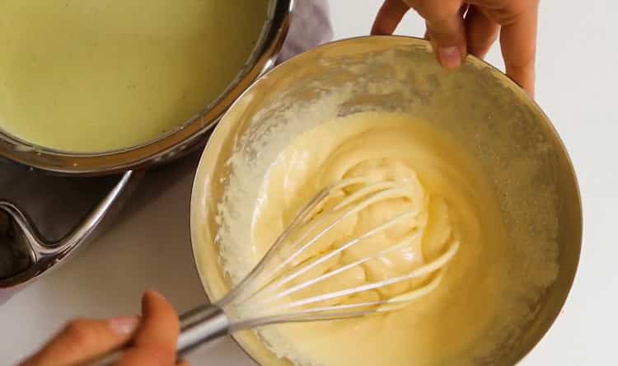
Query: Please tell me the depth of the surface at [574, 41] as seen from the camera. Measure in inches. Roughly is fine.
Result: 23
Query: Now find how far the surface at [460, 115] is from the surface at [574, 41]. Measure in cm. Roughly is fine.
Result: 10
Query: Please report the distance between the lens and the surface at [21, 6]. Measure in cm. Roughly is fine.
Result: 59
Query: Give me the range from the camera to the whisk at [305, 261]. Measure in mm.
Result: 529
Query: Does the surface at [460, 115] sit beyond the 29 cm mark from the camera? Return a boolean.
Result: True
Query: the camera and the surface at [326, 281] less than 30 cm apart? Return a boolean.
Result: False
